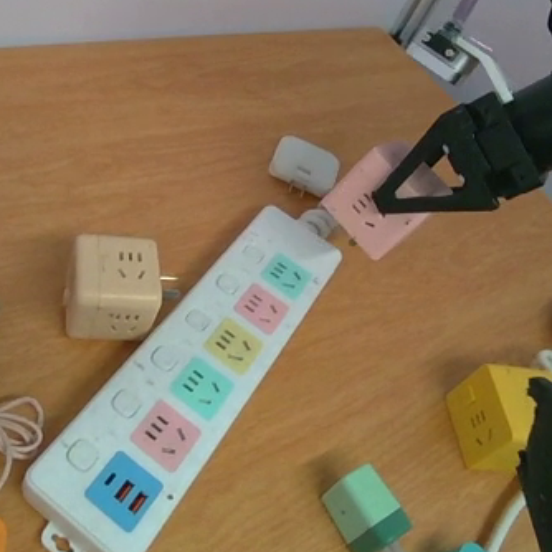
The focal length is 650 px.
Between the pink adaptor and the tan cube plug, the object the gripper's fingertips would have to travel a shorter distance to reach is the tan cube plug.
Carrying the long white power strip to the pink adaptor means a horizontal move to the right in the frame.
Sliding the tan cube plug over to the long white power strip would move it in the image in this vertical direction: down.
